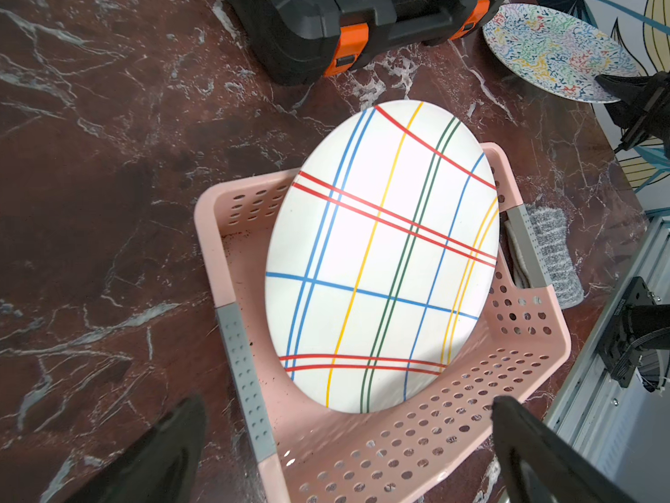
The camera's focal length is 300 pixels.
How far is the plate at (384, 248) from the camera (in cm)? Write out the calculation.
True size: about 24.6 cm
Edges: (343, 411), (420, 102)
Apparent size = sqrt((420 - 343)^2 + (411 - 102)^2) = 318 px
Depth = focal length * true size / apparent size = 300 * 24.6 / 318 = 23.2 cm
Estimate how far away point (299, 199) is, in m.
0.20
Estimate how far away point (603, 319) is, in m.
0.48
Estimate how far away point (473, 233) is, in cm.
31.1
